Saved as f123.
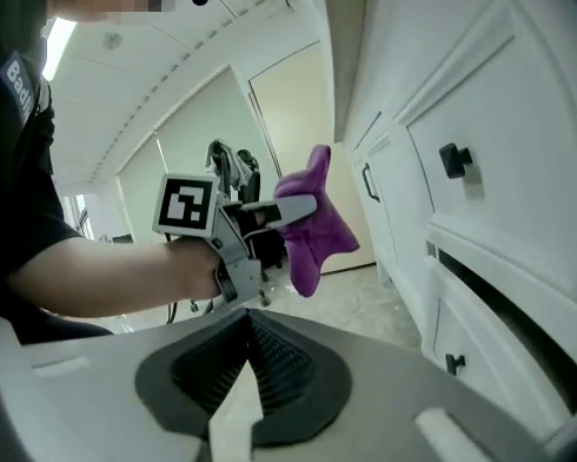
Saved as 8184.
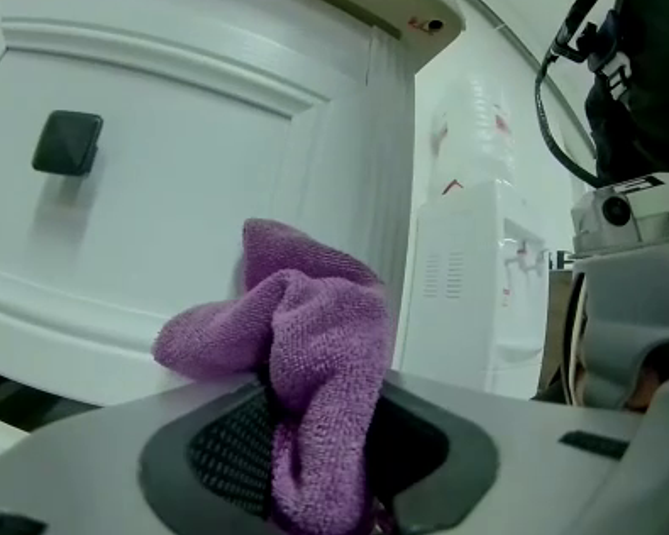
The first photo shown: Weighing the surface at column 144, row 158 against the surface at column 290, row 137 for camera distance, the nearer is the surface at column 290, row 137.
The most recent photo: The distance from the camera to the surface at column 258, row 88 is 0.4 feet.
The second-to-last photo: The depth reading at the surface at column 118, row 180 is 9.1 feet.
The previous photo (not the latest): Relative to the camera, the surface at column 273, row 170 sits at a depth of 6.9 feet.
